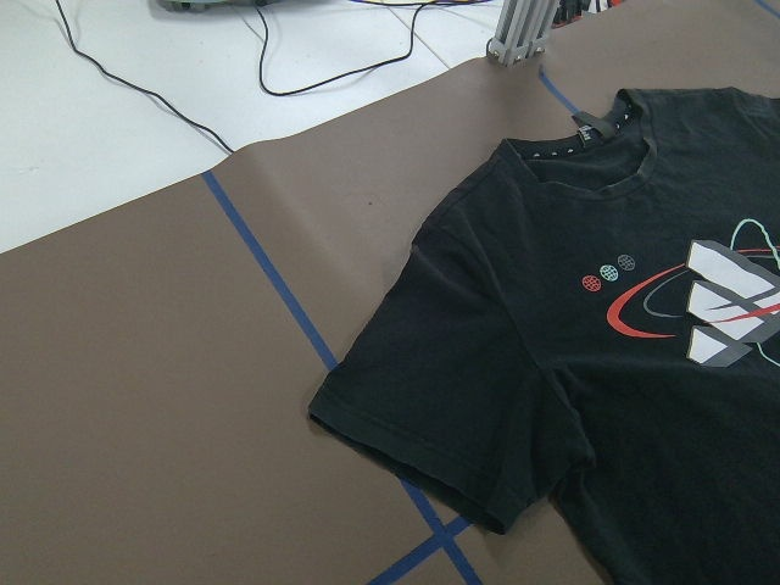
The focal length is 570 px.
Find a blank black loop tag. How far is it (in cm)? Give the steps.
Pixel: (583, 118)
Edge pixels: (576, 113), (614, 136)
Size in the image = √((614 − 576)² + (136 − 113)²) = 44 px
Actual size ≈ 5.0 cm
Depth = focal length × actual size / size in the image = 570 × 5.0 / 44 = 64.8 cm
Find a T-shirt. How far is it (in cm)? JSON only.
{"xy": [569, 346], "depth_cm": 49.8}
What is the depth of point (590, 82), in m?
0.677
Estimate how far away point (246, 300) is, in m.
0.498
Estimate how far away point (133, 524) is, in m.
0.403
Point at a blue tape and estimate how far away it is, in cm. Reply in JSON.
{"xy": [228, 207], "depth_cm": 54.4}
